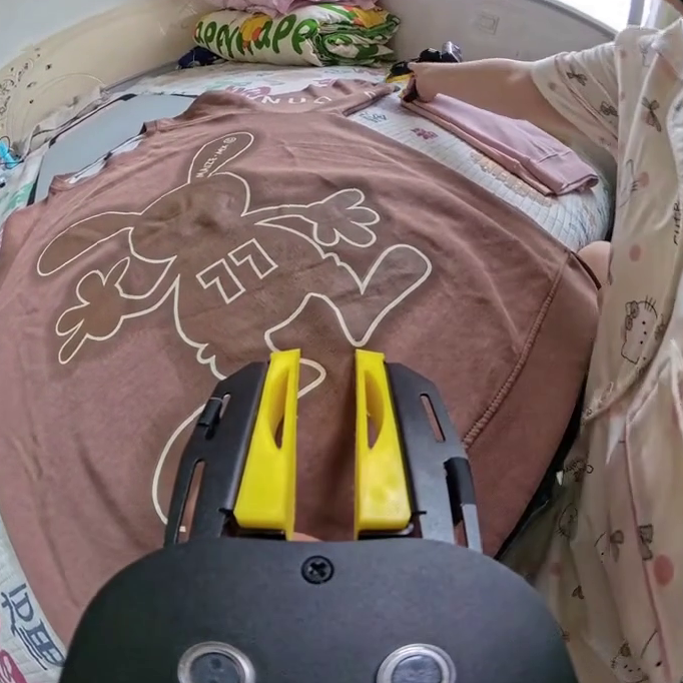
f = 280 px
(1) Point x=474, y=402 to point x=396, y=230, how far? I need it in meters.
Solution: Around 0.230 meters.
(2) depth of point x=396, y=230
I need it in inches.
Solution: Looks like 13.7 inches.
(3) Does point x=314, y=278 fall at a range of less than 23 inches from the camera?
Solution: yes
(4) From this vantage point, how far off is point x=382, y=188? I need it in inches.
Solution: 15.2 inches, roughly.
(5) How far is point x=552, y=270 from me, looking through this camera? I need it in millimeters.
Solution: Close to 337 millimeters.
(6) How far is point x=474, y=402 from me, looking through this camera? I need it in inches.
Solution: Somewhere near 9.6 inches.
